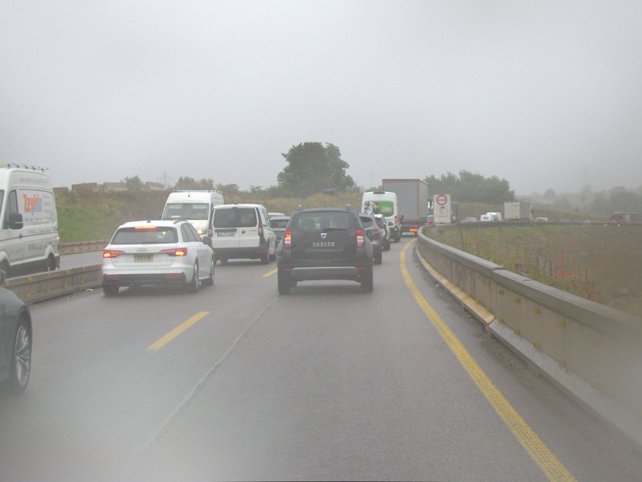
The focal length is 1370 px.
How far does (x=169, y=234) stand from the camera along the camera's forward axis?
25329 mm

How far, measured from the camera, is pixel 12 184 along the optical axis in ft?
88.2

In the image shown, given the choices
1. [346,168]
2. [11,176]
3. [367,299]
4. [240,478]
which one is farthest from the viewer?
[346,168]

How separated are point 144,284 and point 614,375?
54.5ft

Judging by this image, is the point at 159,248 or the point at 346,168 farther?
the point at 346,168

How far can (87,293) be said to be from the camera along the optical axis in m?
26.9

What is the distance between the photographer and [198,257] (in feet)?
83.3

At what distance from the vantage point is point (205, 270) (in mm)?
25685

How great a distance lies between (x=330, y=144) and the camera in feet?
82.1

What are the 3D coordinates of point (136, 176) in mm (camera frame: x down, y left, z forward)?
(-1176, 3371, 25071)

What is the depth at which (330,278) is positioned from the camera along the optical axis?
25791mm

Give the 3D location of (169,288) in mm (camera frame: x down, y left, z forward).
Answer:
(864, 2767, 25180)

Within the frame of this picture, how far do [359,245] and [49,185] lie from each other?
23.4 feet

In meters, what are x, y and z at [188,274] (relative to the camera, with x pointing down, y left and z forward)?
(0.62, 2.43, 25.29)

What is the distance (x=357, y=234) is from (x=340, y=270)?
2.40 ft

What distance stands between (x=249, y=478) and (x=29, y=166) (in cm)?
2083

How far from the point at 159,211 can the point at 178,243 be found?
2.20ft

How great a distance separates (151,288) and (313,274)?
2982 millimetres

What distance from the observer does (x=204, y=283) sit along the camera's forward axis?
2586 cm

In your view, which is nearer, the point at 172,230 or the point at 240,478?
the point at 240,478

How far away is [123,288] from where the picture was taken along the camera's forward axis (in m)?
25.3

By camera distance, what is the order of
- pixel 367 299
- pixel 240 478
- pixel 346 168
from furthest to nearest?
1. pixel 346 168
2. pixel 367 299
3. pixel 240 478

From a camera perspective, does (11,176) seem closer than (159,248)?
No
